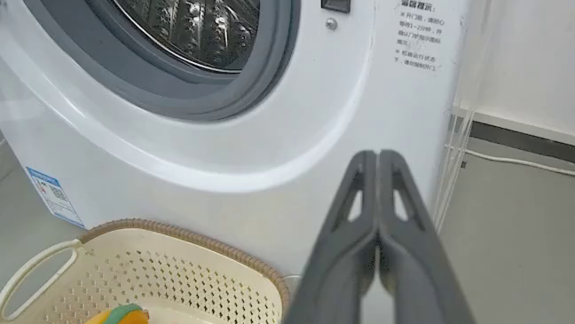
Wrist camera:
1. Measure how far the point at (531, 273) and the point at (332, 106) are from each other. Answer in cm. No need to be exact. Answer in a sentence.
It comes to 51 centimetres.
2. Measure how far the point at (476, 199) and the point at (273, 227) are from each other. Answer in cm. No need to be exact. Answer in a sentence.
It comes to 47 centimetres.
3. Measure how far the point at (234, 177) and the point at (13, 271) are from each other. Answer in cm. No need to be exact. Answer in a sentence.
It comes to 48 centimetres.
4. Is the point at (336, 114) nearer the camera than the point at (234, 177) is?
Yes.
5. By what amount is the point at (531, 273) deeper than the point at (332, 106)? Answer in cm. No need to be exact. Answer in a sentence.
My estimate is 28 centimetres.
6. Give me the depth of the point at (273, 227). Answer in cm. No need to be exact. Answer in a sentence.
That's 49 centimetres.
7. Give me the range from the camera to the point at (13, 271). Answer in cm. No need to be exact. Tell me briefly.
Approximately 77 centimetres.
